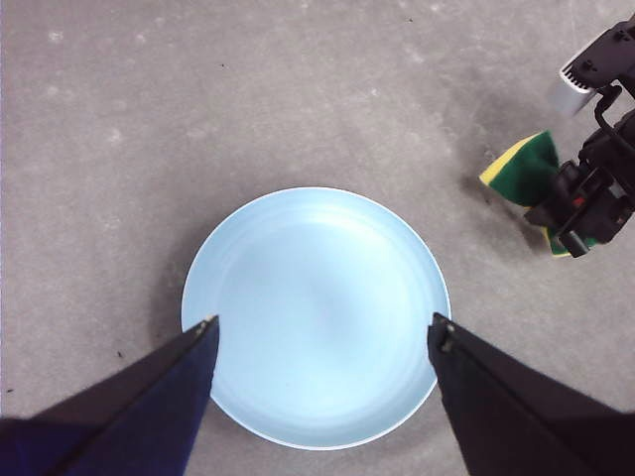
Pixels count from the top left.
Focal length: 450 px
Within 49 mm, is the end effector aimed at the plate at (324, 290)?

No

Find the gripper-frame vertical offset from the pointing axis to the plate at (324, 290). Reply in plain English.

Move 95 mm down.

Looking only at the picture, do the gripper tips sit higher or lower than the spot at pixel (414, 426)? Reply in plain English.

The gripper tips are higher in the picture.

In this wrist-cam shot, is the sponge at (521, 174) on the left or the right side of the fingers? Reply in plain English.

Right, judging by the image.

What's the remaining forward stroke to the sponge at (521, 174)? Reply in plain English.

261 mm in the pointing direction.

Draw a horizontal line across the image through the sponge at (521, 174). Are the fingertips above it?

No.

